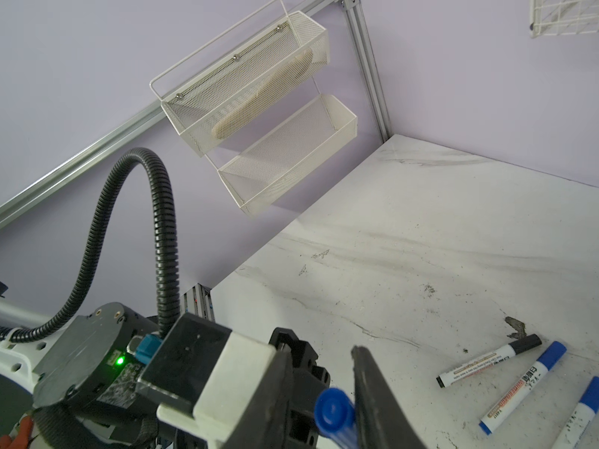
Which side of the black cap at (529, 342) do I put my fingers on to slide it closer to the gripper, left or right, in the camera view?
right

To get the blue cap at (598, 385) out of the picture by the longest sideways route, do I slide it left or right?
left

